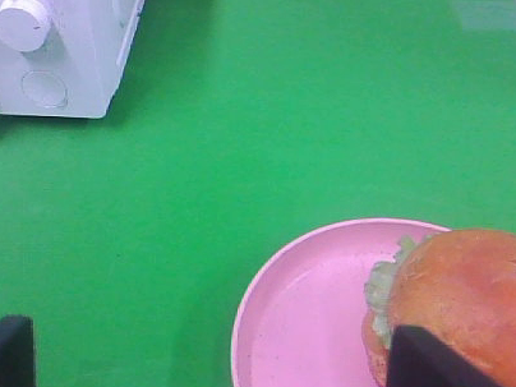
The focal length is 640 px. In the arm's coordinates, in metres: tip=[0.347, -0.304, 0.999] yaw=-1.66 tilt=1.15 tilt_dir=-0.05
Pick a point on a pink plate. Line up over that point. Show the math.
Pink plate: pixel (300, 364)
Going straight down, the gripper lands: below the image
Offset right in the image ≈ 0.038 m
Offset up in the image ≈ 0.134 m
Image right, in the arm's axes = (cos(yaw), sin(yaw)) = (cos(-1.66), sin(-1.66)) = (-0.089, -0.996)
Image up, in the arm's axes = (-sin(yaw), cos(yaw)) = (0.996, -0.089)
Move = offset right * image right + offset up * image up = 0.038 * (-0.089, -0.996) + 0.134 * (0.996, -0.089) = (0.130, -0.050) m
New position = tip + move = (0.347, -0.304) + (0.130, -0.050) = (0.477, -0.354) m
Length of the move = sqrt(0.130^2 + (-0.050)^2) = 0.139 m
Lined up to begin with (within 0.02 m)? 0.139 >= 0.02, so no
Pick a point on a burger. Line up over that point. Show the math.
Burger: pixel (484, 319)
Going straight down, the gripper lands: below the image
Offset right in the image ≈ 0.116 m
Offset up in the image ≈ 0.105 m
Image right, in the arm's axes = (cos(yaw), sin(yaw)) = (cos(-1.66), sin(-1.66)) = (-0.089, -0.996)
Image up, in the arm's axes = (-sin(yaw), cos(yaw)) = (0.996, -0.089)
Move = offset right * image right + offset up * image up = 0.116 * (-0.089, -0.996) + 0.105 * (0.996, -0.089) = (0.094, -0.125) m
New position = tip + move = (0.347, -0.304) + (0.094, -0.125) = (0.441, -0.429) m
Length of the move = sqrt(0.094^2 + (-0.125)^2) = 0.156 m
Lined up to begin with (within 0.02 m)? 0.156 >= 0.02, so no
